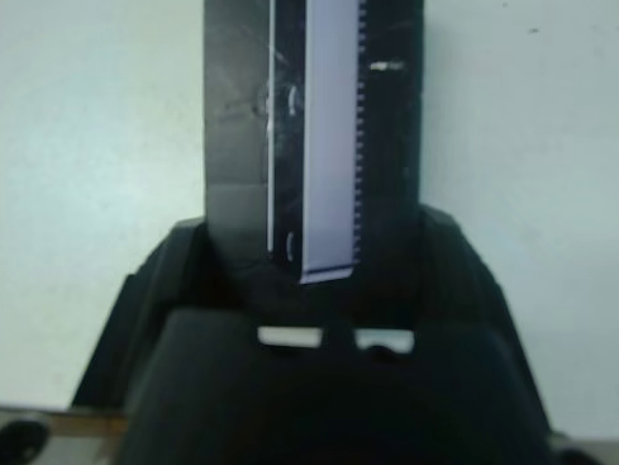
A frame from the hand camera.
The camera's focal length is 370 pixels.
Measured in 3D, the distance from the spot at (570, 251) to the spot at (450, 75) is 3.1 inches.
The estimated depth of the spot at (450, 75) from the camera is 5.6 inches.
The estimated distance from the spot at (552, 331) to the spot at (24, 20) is 9.0 inches.
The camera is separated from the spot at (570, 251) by 5.5 inches.
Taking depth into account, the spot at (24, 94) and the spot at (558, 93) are 7.8 inches apart.
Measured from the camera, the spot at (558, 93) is 5.7 inches away.
